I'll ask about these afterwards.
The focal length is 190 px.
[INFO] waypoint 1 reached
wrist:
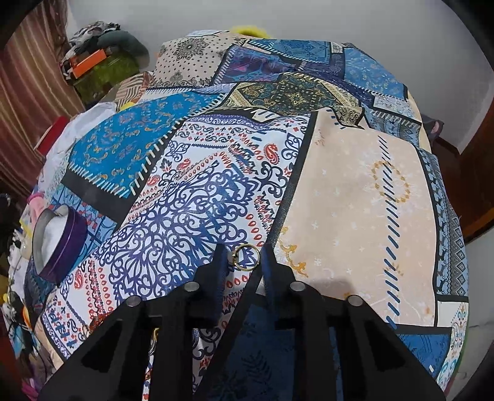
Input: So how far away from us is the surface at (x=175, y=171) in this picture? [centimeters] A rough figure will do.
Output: Around 20 cm
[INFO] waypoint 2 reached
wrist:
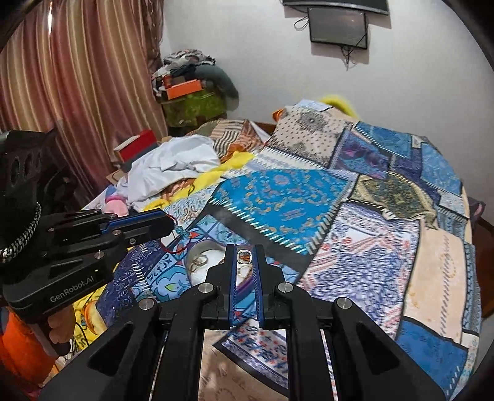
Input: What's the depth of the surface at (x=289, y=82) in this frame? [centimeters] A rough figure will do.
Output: Around 124 cm
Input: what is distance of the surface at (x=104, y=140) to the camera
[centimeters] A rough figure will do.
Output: Around 130 cm
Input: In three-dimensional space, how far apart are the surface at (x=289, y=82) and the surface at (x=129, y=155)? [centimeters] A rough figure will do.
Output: Around 126 cm
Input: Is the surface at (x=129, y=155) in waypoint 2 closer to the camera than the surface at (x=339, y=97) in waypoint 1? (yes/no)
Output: No
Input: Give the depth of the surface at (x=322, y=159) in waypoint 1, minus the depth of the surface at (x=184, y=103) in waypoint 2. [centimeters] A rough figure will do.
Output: -120 cm
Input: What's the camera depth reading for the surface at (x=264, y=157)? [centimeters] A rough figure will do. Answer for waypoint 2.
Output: Around 60 cm
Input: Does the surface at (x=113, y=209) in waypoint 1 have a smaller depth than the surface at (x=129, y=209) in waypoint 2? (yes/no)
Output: Yes
